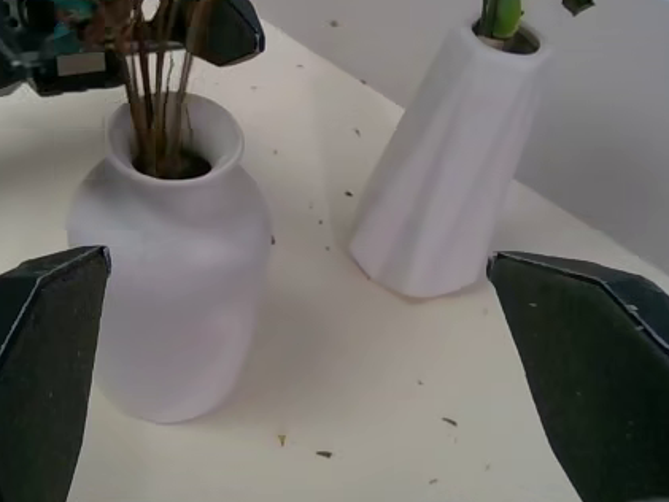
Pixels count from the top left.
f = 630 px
What's the length of the vector from the tall white vase at 433,197 to the squat round white vase at 188,243 in cm? Answer in JSON.
Answer: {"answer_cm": 15.2}
will need to grip the tall white vase at 433,197, how wide is it
In cm, please. Answer in JSON.
Answer: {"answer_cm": 6.1}
Which sits in front relative to the camera, the squat round white vase at 188,243 or the tall white vase at 433,197? Answer in JSON.
Answer: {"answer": "squat round white vase"}
